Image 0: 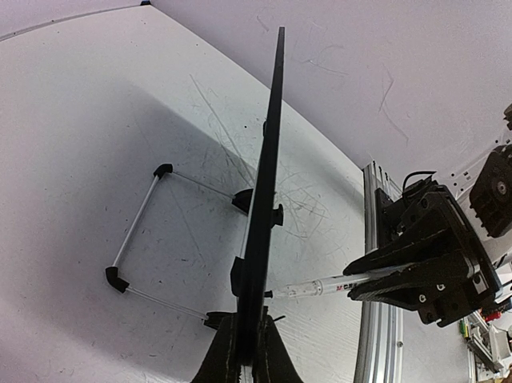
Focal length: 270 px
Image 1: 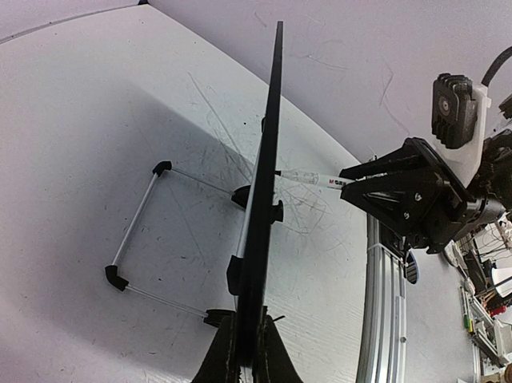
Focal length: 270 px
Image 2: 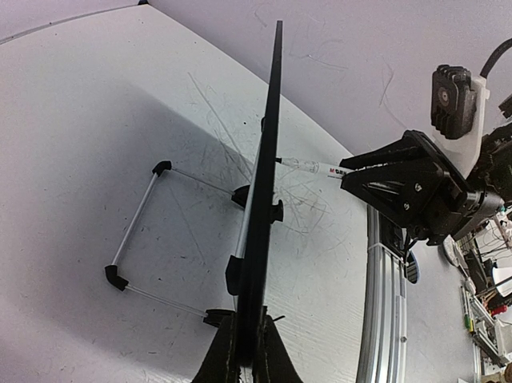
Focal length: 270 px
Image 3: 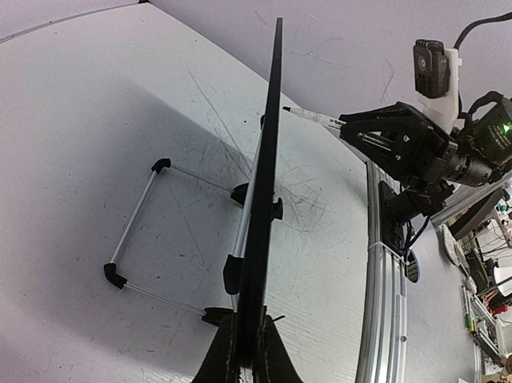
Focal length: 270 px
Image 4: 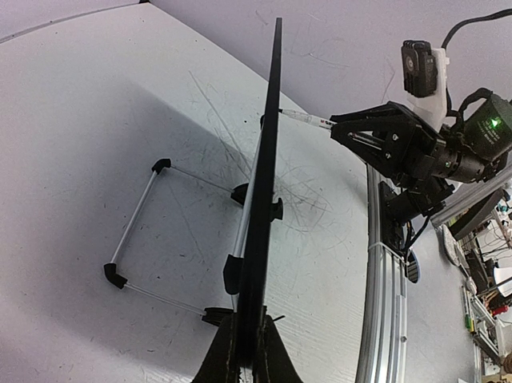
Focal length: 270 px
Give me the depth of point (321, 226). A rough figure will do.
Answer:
0.41 metres.
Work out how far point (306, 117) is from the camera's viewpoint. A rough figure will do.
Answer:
0.26 metres.
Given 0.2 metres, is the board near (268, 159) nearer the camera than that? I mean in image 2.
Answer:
Yes.
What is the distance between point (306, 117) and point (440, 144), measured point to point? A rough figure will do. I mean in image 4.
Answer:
0.14 metres.
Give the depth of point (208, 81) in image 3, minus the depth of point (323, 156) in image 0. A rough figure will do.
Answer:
-0.11 metres.
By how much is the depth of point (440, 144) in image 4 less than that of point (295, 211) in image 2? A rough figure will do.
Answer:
0.20 metres.
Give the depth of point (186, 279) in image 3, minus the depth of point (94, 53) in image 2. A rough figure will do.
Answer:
-0.11 metres.
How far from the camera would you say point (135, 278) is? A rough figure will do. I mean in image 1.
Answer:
0.23 metres.
